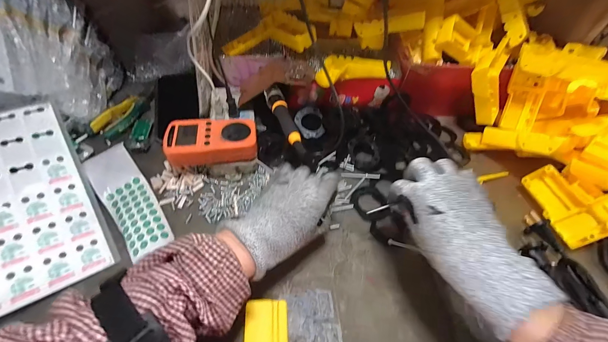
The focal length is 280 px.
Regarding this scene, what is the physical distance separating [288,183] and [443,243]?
0.555 feet

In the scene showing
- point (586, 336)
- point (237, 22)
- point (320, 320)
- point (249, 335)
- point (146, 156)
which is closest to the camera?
point (586, 336)

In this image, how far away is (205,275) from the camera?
0.232 meters

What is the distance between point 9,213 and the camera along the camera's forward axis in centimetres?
33.8

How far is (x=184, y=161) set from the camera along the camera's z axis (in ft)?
1.319

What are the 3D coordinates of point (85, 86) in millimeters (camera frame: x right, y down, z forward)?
(-346, -134, 450)

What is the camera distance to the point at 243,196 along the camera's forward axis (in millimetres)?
421

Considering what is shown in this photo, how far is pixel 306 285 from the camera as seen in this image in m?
0.356

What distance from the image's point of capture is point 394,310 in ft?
1.119

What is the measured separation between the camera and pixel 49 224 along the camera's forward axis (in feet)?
1.147

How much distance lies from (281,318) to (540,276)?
237 mm

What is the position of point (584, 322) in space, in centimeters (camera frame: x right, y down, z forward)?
(19.3, 10.4, 19.5)

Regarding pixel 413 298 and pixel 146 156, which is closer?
pixel 413 298

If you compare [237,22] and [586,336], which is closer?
[586,336]

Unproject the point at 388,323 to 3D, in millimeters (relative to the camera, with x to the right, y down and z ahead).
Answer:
(99, 179, 333)

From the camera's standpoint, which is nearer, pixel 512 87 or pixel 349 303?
pixel 349 303

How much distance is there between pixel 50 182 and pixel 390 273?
453mm

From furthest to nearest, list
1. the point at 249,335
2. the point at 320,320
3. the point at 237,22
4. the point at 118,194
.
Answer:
the point at 237,22 → the point at 118,194 → the point at 320,320 → the point at 249,335

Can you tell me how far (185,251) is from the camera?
0.765ft

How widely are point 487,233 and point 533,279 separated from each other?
42 mm

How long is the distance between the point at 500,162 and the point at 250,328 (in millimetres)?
520

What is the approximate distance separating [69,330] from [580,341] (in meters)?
0.336

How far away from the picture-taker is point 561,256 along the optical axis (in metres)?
0.387
